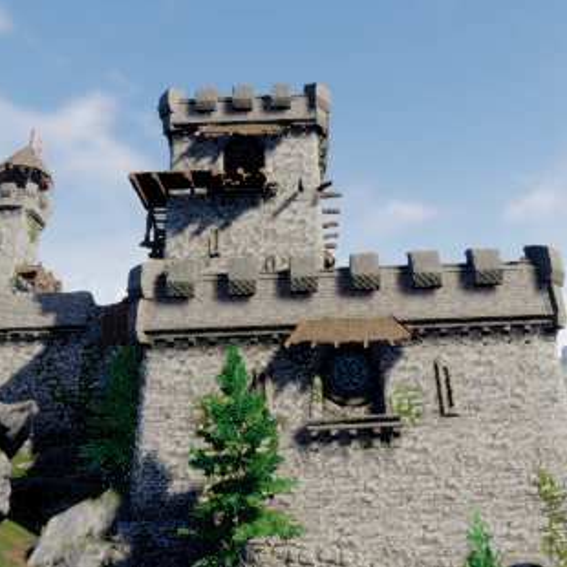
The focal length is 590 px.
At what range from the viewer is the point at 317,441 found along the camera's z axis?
1044 inches

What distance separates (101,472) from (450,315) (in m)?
23.7

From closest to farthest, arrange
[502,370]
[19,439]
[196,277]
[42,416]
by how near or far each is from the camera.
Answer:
1. [502,370]
2. [196,277]
3. [19,439]
4. [42,416]

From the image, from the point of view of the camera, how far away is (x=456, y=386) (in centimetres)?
2720

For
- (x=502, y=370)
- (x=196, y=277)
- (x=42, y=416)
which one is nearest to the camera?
(x=502, y=370)

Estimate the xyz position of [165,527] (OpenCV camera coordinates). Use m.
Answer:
(-4.78, 9.92, 25.38)

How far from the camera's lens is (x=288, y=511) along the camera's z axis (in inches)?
1016

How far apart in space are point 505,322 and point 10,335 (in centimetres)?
3364

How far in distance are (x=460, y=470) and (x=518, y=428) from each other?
3.30 m

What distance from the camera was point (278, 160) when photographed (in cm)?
3835

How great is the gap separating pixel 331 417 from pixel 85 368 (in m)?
22.4

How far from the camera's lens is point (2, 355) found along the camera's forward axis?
140 feet

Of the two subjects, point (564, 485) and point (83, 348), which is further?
point (83, 348)

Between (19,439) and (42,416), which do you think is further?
(42,416)

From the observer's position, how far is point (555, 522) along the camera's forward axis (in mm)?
25075

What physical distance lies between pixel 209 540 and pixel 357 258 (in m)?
13.9

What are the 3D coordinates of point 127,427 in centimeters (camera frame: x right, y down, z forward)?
(-874, 795, 3436)

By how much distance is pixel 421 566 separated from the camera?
24.8 m

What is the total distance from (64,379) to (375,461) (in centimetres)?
2473

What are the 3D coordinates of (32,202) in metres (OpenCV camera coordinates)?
(-31.33, -10.45, 73.95)

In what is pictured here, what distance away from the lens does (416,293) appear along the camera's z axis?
28483 mm

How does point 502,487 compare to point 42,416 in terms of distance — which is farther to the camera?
point 42,416

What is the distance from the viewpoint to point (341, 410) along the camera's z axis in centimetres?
2745
